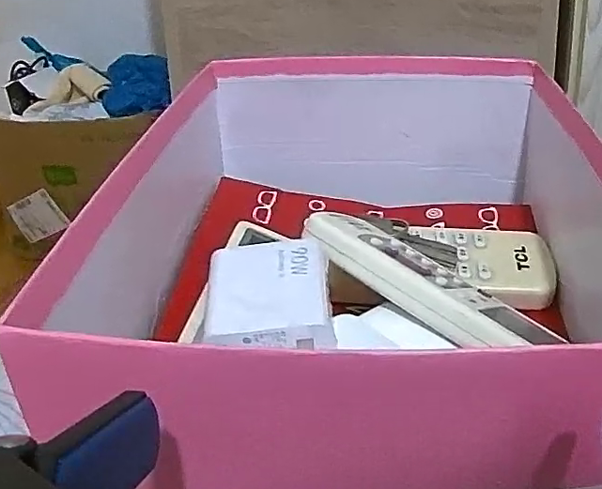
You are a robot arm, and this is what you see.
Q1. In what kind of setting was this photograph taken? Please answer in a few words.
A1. Indoors, in a room

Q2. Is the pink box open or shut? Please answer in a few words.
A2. Open at the top

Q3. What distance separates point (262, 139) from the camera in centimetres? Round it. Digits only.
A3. 45

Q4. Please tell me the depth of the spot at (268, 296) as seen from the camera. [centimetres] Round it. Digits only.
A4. 28

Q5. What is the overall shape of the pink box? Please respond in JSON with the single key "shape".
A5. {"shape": "rectangular"}

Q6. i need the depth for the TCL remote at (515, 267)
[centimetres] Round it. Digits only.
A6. 37

